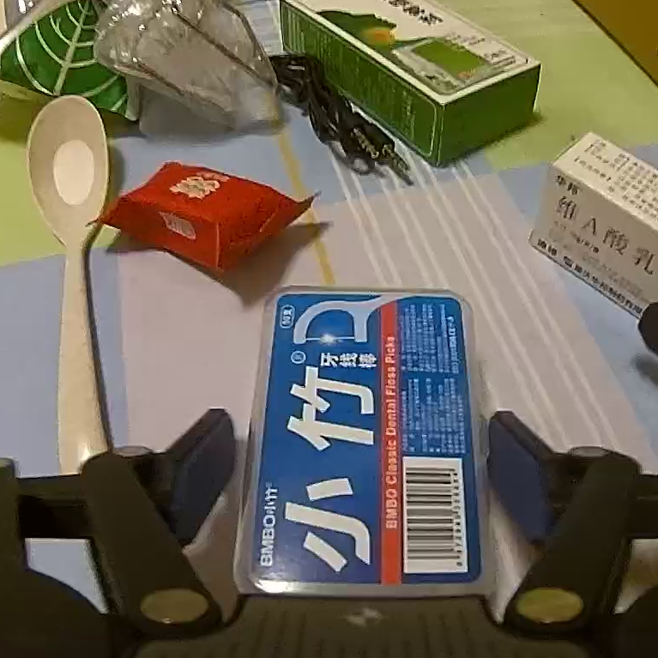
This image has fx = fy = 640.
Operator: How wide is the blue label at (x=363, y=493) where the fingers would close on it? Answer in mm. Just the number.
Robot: 46
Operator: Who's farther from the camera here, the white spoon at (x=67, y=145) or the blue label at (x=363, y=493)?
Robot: white spoon
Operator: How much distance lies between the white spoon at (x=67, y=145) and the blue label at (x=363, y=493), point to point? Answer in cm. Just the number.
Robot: 18.3
